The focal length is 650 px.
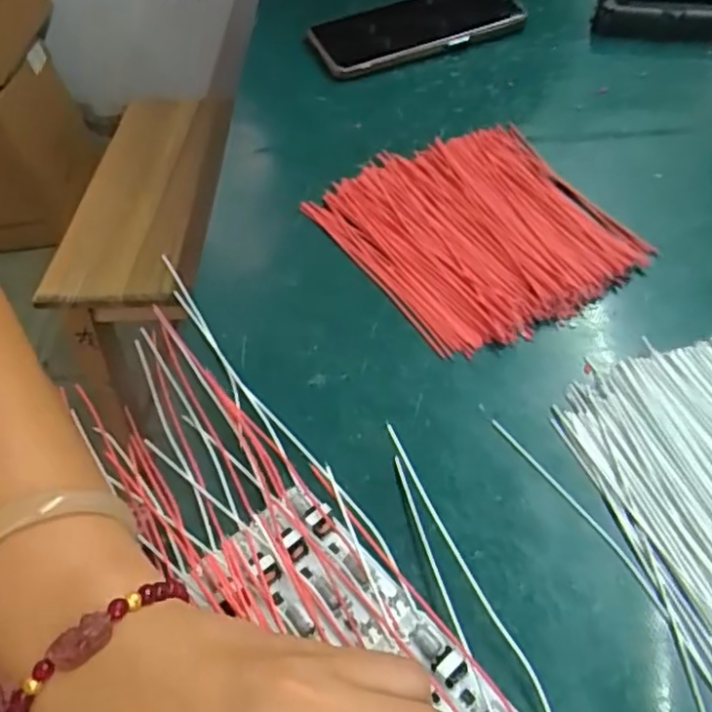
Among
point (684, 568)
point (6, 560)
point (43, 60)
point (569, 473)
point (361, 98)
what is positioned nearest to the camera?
point (6, 560)

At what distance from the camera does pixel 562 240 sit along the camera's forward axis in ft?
1.183

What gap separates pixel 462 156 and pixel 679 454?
0.726 feet

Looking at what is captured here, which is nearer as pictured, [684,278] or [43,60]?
[684,278]

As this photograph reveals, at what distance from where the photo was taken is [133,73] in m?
1.508

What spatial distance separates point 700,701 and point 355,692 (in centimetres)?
13.5

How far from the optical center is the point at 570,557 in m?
0.267

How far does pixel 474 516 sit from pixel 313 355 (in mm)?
115

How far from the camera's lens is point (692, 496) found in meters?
0.275

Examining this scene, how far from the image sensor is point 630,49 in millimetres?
474

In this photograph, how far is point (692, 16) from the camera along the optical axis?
1.537 ft

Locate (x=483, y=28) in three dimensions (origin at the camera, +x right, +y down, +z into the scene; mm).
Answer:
(97, -251, 501)

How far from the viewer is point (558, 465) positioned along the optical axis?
293mm

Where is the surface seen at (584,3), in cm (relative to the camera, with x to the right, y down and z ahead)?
(18.0, -27.8, 51.6)

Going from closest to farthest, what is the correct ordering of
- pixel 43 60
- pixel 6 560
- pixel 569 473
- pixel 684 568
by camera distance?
pixel 6 560 → pixel 684 568 → pixel 569 473 → pixel 43 60

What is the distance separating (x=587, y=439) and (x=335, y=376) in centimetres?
12.3

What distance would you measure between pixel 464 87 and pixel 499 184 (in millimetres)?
122

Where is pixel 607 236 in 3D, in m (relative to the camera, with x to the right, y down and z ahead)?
(0.139, -0.066, 0.361)

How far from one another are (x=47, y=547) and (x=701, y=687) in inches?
9.15

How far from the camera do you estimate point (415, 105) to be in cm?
46.3

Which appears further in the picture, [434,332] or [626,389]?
[434,332]

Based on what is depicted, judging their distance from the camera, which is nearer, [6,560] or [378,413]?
[6,560]

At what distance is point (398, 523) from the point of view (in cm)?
28.1
